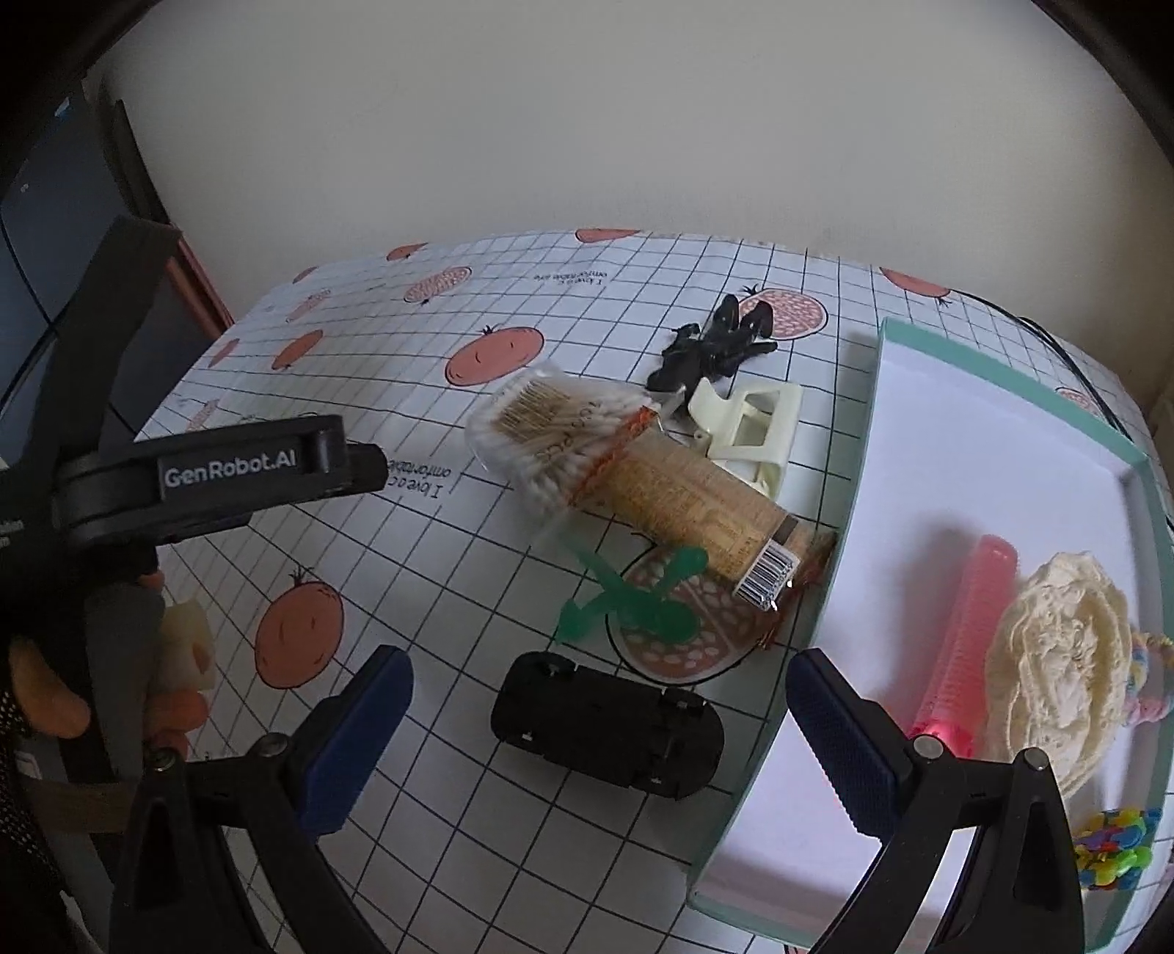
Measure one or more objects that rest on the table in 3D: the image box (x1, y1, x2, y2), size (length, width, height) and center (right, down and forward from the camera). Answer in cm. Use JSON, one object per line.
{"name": "green plastic toy", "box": [555, 545, 708, 645], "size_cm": [5.3, 2.8, 3.3], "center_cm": [1.4, 4.4, 15.6]}
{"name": "cotton swab pack", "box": [467, 366, 660, 519], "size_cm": [7.0, 6.8, 3.4], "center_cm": [-1.3, -1.8, 21.1]}

